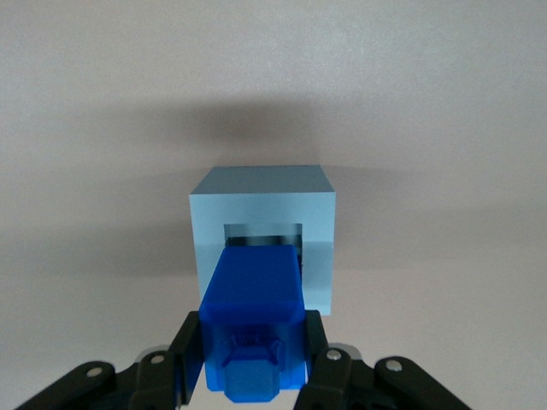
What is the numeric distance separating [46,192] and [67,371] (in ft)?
0.658

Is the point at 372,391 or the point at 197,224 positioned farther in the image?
the point at 197,224

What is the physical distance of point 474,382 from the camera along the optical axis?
356 millimetres

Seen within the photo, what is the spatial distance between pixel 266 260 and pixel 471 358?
0.966ft

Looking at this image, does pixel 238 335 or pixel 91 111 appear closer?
pixel 238 335

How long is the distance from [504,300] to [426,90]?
0.222 metres

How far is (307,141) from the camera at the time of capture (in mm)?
270

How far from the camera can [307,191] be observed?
0.203 meters

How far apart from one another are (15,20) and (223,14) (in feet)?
0.499

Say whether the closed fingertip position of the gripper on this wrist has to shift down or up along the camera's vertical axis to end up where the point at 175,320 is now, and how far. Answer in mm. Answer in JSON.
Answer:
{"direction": "down", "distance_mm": 62}

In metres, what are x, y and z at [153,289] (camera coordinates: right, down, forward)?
(-0.119, 0.081, 0.316)

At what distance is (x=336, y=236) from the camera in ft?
0.976

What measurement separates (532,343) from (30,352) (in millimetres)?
521

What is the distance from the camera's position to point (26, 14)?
0.239m

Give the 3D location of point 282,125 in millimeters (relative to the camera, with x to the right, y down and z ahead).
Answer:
(4, -64, 266)

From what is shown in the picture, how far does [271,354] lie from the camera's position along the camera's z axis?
0.135 metres

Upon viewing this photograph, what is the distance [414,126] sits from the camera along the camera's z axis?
0.266 m

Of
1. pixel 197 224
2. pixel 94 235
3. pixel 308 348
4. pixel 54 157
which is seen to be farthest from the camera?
pixel 94 235

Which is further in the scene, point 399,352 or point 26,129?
point 399,352

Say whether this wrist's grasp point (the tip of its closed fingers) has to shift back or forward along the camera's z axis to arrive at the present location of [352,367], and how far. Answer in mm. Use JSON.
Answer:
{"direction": "back", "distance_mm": 50}

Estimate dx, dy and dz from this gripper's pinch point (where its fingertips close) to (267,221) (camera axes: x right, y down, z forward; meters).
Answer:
(0.003, -0.043, 0.052)

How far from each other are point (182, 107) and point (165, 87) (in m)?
0.019

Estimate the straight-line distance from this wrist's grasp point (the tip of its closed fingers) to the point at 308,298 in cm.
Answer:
7.8

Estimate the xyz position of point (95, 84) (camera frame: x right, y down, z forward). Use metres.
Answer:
(-0.142, -0.095, 0.254)

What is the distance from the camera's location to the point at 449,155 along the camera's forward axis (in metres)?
0.274

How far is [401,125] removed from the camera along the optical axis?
0.871 feet

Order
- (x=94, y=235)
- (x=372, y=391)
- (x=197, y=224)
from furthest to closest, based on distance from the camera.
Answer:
1. (x=94, y=235)
2. (x=197, y=224)
3. (x=372, y=391)
